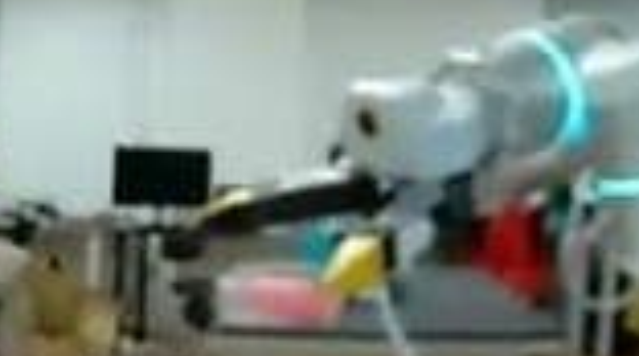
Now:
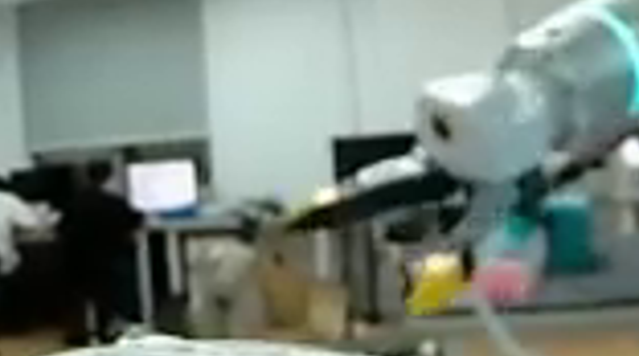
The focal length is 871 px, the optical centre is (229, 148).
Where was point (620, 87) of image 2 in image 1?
[552, 106]
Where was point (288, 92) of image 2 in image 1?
[74, 96]
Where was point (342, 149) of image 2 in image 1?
[123, 158]
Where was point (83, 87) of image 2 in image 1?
out of view
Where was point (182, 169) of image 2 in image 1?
out of view
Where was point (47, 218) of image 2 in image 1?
out of view
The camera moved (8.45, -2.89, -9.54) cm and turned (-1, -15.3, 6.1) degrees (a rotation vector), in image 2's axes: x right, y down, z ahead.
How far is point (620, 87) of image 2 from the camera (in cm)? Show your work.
In image 1: (552, 106)
Lens distortion: too large to triangulate
Depth by eye ≈ 62.1 cm
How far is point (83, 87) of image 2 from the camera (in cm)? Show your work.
In image 1: out of view, so can't triangulate
Depth by eye ≈ 556.2 cm
